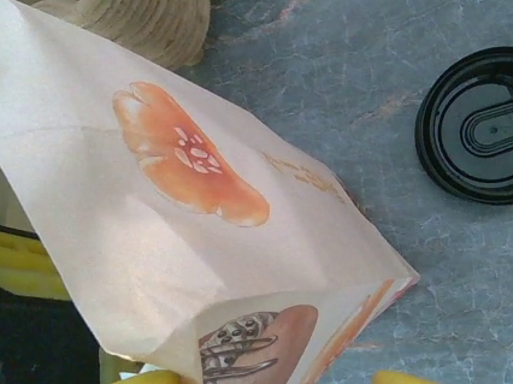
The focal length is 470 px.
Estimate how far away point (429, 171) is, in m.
0.291
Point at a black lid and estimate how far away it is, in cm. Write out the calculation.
Pixel: (502, 118)
Edge pixels: (501, 47), (501, 204)
Size in the image = 204 - 47 = 157 px
Real size ≈ 8.9 cm
Distance = focal length * real size / size in the image = 470 * 8.9 / 157 = 26.6 cm
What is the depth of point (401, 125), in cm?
33.2
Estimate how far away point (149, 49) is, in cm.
30.5
